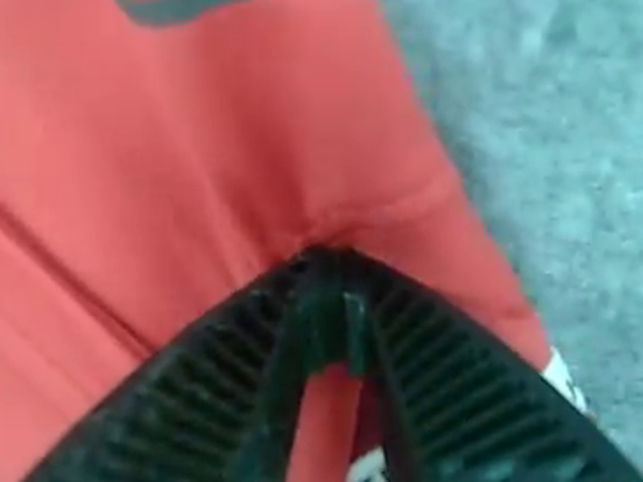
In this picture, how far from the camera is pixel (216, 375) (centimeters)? 10.2 cm
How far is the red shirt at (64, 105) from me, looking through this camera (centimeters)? 11.5 cm
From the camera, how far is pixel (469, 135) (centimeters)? 10.4 cm
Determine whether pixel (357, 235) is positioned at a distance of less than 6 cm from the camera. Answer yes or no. no
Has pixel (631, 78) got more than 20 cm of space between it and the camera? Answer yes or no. no
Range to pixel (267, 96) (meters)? 0.104 m
